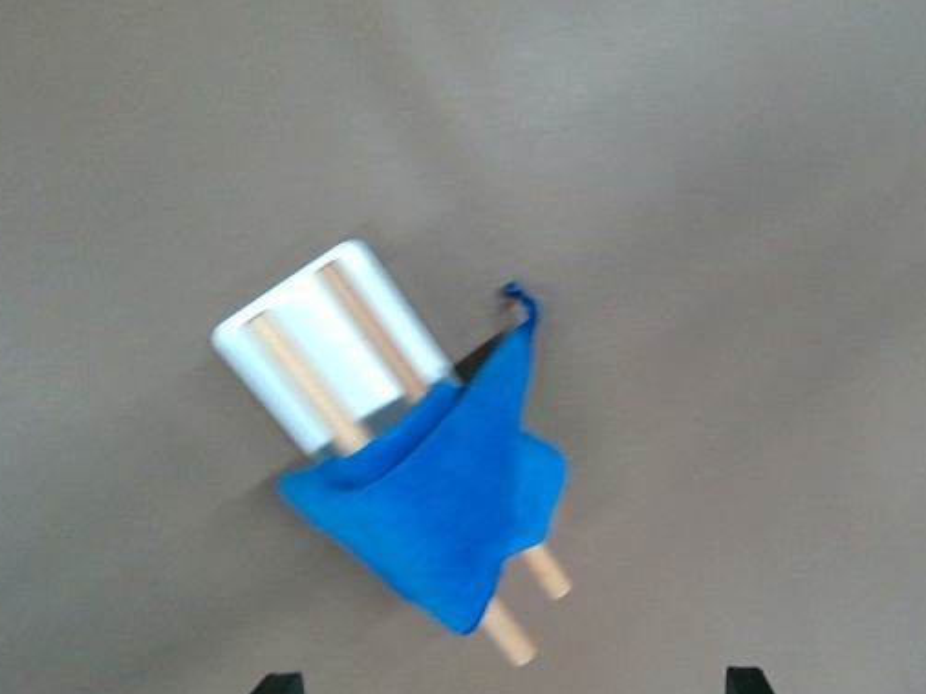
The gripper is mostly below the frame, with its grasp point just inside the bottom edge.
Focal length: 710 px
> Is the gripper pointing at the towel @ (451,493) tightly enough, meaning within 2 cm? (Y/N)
N
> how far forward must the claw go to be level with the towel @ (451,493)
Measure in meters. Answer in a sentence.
Looking down the gripper's axis, the fingertips are behind the towel @ (451,493) by 0.203 m.
